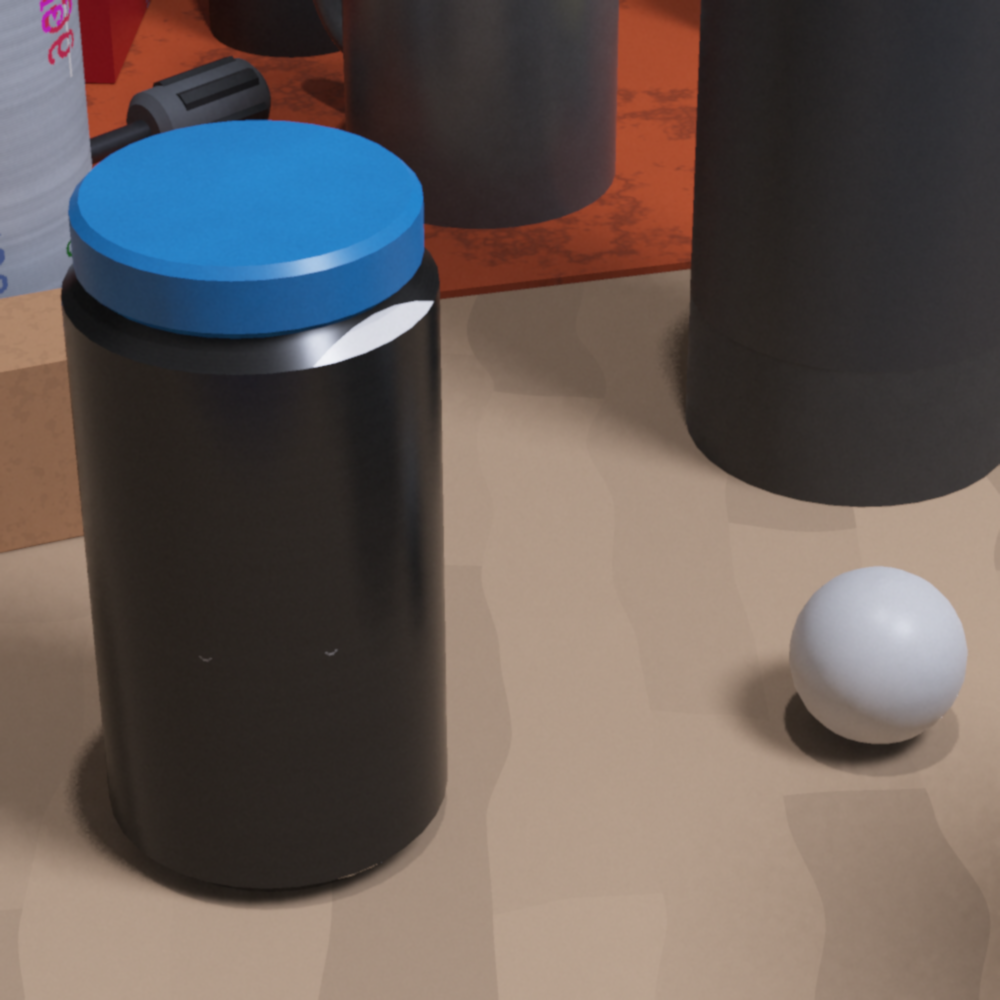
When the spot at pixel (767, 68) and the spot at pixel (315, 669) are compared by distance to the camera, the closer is the spot at pixel (315, 669).
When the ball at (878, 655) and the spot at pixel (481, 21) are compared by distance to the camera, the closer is the ball at (878, 655).
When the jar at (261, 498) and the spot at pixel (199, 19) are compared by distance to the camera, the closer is the jar at (261, 498).
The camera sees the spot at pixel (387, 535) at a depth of 55.0 cm.
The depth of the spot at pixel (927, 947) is 57.5 cm.
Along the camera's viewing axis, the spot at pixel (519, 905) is 58.7 cm out.
